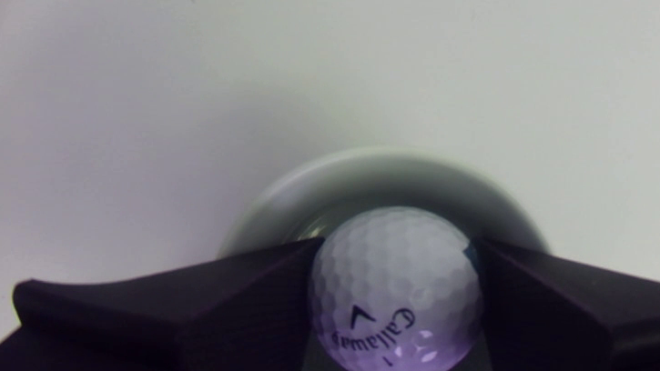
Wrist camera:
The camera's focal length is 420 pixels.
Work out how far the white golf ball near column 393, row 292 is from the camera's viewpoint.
4.2 in
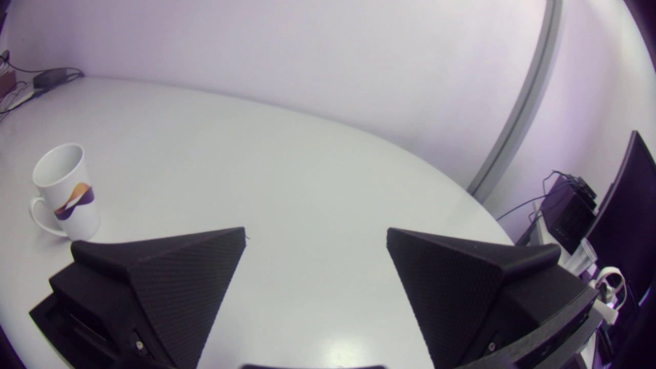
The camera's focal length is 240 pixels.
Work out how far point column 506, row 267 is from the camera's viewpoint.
1.5 in
